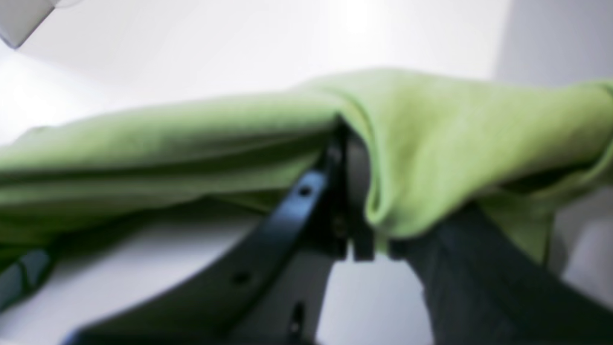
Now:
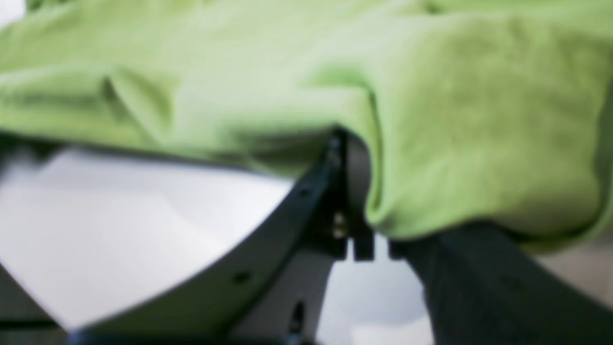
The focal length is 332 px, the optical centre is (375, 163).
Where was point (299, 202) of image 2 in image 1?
on the gripper
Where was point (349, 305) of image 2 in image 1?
out of view
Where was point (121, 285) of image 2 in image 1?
out of view
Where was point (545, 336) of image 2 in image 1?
on the gripper
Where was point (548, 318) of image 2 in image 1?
on the gripper
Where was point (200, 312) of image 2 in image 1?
on the gripper
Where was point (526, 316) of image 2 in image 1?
on the gripper
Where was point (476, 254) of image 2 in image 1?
on the gripper
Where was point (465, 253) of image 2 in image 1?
on the gripper
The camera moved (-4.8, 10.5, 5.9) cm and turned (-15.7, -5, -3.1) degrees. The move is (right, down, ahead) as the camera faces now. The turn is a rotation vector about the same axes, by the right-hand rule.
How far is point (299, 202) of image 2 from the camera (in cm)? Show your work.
In image 1: it moves with the camera, so can't triangulate
Estimated depth ≈ 8.1 cm
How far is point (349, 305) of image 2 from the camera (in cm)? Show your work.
In image 1: out of view, so can't triangulate
Estimated depth ≈ 19.1 cm
